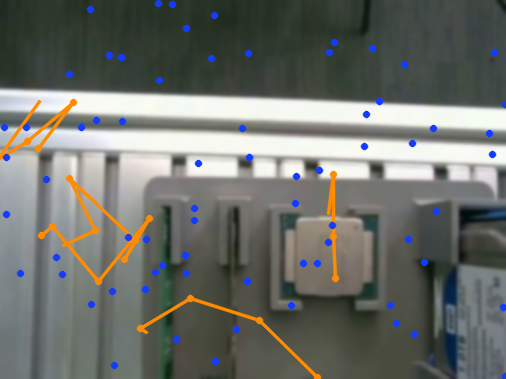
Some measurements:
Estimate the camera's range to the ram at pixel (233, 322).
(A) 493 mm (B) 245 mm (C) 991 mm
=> (B) 245 mm
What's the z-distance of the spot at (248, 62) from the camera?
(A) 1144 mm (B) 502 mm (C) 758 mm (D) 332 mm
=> (A) 1144 mm
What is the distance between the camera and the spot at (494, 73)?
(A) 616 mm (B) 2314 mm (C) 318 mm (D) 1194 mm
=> (D) 1194 mm
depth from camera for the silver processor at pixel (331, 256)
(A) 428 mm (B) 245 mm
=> (B) 245 mm
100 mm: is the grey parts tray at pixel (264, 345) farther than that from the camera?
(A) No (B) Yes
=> (B) Yes
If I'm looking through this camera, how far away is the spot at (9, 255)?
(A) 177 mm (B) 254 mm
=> (B) 254 mm
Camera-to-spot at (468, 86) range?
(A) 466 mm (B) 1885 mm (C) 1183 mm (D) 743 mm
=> (C) 1183 mm
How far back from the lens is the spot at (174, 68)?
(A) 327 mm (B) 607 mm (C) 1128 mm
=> (C) 1128 mm
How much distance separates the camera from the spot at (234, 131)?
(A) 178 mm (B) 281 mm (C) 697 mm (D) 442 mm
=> (B) 281 mm
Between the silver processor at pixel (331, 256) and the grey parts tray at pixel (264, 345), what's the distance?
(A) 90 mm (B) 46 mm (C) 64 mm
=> (C) 64 mm
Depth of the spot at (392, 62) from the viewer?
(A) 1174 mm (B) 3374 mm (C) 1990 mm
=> (A) 1174 mm
